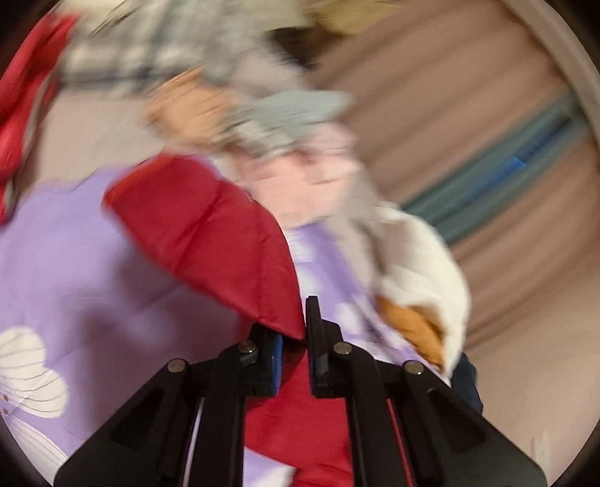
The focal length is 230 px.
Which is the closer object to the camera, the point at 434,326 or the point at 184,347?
the point at 184,347

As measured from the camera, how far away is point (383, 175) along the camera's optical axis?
3.800 feet

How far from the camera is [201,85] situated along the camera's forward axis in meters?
0.429

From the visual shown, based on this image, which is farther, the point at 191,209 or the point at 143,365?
the point at 143,365

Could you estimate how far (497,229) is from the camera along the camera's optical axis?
95.2 cm

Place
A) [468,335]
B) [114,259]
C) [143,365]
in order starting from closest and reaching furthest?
1. [143,365]
2. [114,259]
3. [468,335]

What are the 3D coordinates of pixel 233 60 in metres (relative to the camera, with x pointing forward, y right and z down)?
(0.465, -0.184, -0.513)

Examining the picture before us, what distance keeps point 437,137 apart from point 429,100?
0.206 m

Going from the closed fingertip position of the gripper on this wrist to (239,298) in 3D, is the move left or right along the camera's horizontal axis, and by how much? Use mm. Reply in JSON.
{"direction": "left", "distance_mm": 22}

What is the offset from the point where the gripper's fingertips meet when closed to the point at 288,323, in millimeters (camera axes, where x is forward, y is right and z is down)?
(-43, -4, -4)

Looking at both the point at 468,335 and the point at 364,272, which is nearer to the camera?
the point at 364,272

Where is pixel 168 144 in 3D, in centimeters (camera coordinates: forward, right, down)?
(34.1, -24.1, -18.5)

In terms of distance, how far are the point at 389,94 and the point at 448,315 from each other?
110.0cm

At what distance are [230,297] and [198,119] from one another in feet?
1.563

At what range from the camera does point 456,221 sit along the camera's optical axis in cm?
106.1

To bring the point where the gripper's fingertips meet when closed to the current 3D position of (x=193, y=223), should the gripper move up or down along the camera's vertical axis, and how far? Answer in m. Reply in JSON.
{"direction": "up", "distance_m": 0.043}

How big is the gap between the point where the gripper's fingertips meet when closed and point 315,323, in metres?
0.040

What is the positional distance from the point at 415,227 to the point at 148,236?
1.664 feet

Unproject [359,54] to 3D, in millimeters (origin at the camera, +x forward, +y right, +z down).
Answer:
(919, 332, -1067)

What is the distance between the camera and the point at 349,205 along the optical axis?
2.013 feet

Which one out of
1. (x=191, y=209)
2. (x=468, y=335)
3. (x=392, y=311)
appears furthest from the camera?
(x=468, y=335)

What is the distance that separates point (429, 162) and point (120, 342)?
1.336 m

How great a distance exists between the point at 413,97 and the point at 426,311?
106.9cm

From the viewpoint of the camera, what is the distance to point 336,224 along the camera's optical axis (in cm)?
53.7

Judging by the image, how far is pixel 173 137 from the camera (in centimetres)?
35.8

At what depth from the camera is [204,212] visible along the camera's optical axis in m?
0.091

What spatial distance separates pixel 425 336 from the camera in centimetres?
48.9
